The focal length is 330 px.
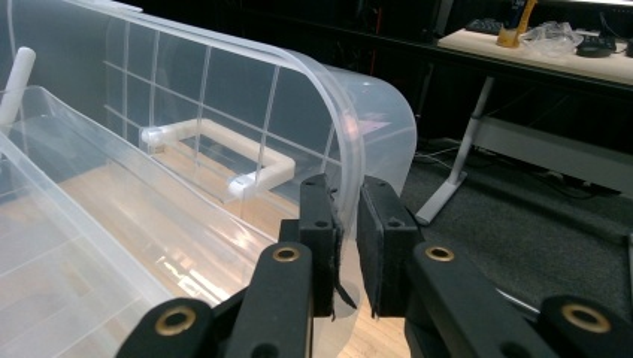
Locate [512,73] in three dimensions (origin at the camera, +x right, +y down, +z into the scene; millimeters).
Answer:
(497, -265, 814)

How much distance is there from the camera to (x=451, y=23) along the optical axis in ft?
4.846

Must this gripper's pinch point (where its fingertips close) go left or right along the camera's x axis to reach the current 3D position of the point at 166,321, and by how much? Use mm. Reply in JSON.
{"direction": "left", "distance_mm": 35}

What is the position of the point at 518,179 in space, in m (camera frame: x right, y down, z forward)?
(1.087, 0.005, 1.730)

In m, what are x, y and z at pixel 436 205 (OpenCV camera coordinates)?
(0.554, 0.121, 1.487)

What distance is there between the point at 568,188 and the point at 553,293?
78.5 cm

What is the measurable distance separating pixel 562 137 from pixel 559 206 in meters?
0.432

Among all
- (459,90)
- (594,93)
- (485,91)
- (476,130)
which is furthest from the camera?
(459,90)

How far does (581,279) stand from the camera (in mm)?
1212

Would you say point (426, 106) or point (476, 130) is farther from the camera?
point (426, 106)

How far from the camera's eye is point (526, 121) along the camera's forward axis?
1.536 m

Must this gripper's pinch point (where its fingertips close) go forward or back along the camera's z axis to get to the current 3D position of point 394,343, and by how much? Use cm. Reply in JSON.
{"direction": "forward", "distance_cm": 20.3}

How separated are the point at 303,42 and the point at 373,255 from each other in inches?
60.72

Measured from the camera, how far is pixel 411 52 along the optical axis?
3.022 feet

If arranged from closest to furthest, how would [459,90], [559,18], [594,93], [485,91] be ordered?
1. [594,93]
2. [559,18]
3. [485,91]
4. [459,90]

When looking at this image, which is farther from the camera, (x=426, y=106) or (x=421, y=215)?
(x=426, y=106)

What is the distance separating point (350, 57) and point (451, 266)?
1.806m

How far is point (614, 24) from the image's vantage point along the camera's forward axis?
107.8 centimetres

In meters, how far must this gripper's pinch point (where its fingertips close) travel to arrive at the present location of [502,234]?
1.520

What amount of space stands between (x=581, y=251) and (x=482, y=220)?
38.3 centimetres

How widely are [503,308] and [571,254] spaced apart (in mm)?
1634

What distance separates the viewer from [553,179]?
5.662 ft

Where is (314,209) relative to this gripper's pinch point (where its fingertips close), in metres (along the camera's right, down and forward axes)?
(-0.009, 0.002, -0.024)

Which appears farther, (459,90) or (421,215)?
(459,90)

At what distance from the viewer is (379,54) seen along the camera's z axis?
5.935 ft

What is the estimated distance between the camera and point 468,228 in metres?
1.407

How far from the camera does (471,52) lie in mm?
871
